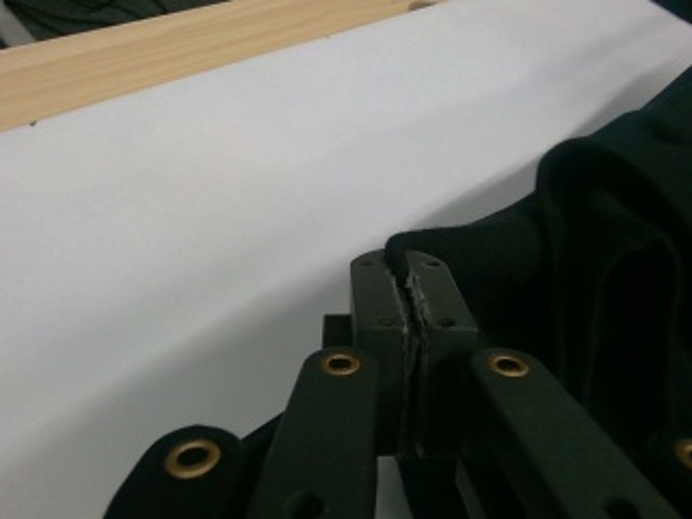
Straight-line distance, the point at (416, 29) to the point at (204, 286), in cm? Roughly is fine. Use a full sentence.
The point at (204, 286) lies at a distance from the point at (416, 29) of about 28 centimeters.
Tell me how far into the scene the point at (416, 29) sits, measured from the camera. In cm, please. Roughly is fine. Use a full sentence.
The point at (416, 29) lies at roughly 37 centimeters from the camera.
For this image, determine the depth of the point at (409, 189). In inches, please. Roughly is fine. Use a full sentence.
Seen from the camera, the point at (409, 189) lies at a depth of 10 inches.
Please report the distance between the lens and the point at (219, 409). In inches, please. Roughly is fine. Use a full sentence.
In camera coordinates, the point at (219, 409) has a depth of 7 inches.
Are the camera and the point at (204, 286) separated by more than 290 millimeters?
No
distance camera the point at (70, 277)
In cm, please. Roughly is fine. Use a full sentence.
From the viewpoint of this photo, the point at (70, 277) is 20 centimeters away.
